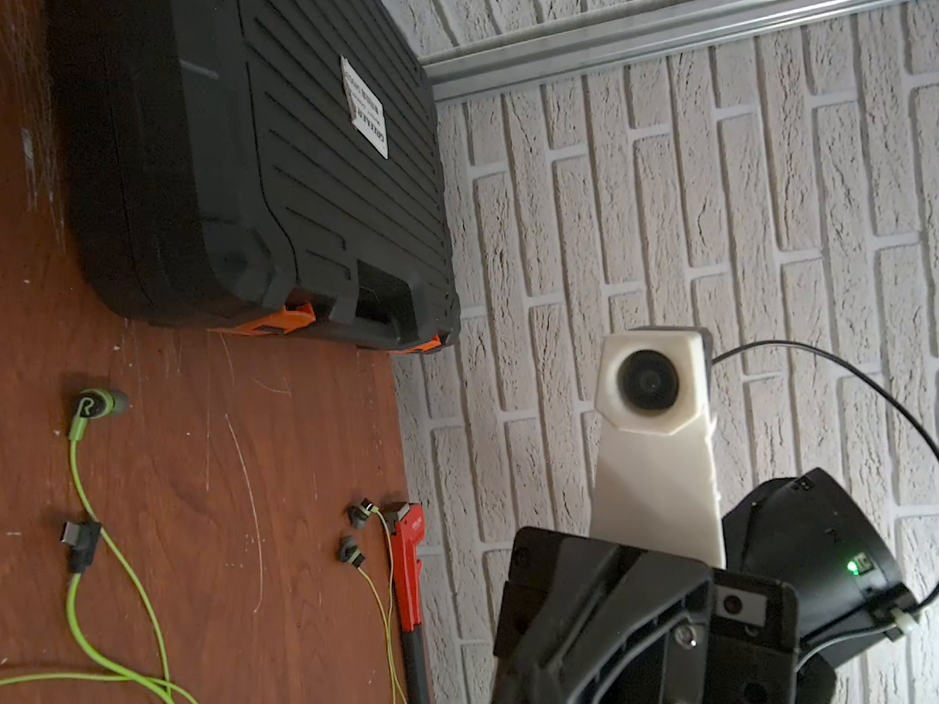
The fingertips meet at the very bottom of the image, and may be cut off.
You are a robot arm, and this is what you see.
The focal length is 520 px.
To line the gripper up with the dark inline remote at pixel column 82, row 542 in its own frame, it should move 18.9 cm left and 6.3 cm down.
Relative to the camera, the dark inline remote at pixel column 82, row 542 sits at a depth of 22.0 cm.
